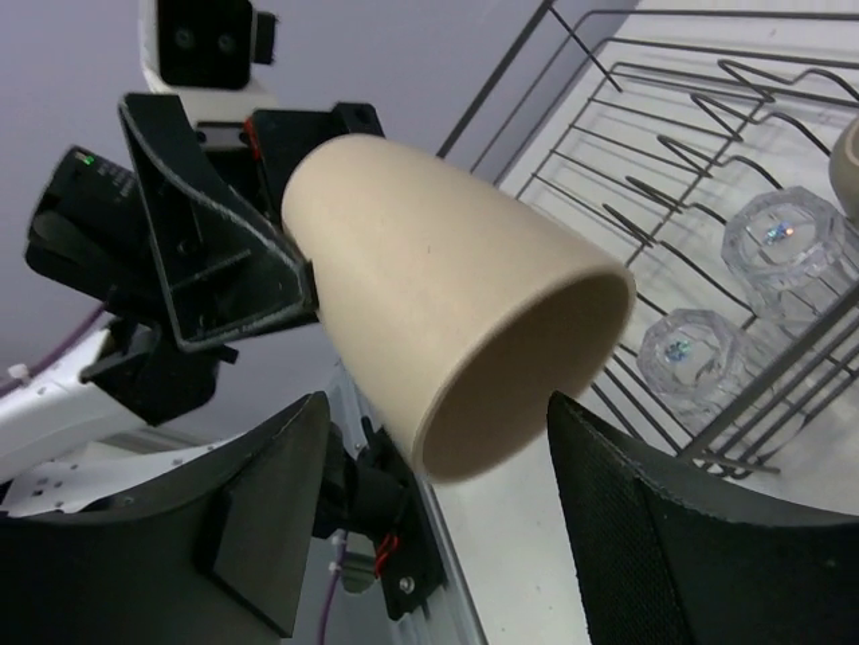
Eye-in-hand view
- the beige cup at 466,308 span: 4.0 inches
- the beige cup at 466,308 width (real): 2.7 inches
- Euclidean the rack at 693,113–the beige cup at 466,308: 16.4 inches
